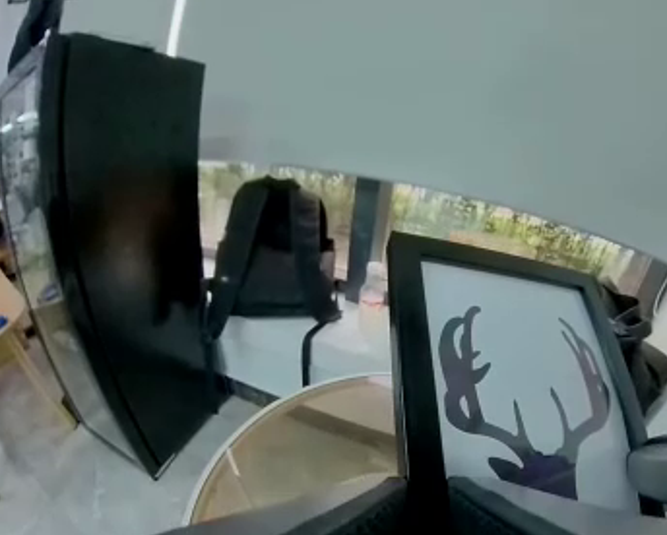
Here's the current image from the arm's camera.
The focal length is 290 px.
Which object, point (342,247) or point (373,103), has more distance to the camera? Reply in plain English.
I'd go with point (342,247).
How far does point (621,103) lie from the point of view of this shot? Reply in plain English.
It's roughly 45.3 cm from the lens.
Checking: how far is point (621,103) from point (373,103)? Reply in plain English.
60.2 cm or so.
What is the depth value of point (262,371)? Reply in plain English.
That's 91.2 cm.
